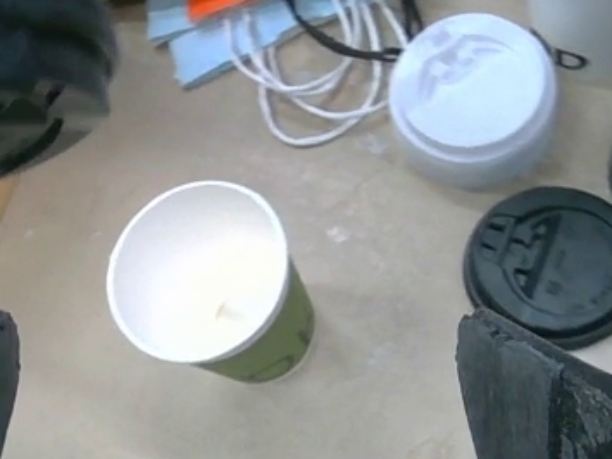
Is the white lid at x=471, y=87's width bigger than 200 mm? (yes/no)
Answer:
No.
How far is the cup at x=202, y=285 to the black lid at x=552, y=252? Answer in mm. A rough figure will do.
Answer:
182 mm.
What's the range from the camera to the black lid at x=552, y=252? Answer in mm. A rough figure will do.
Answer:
386 mm.
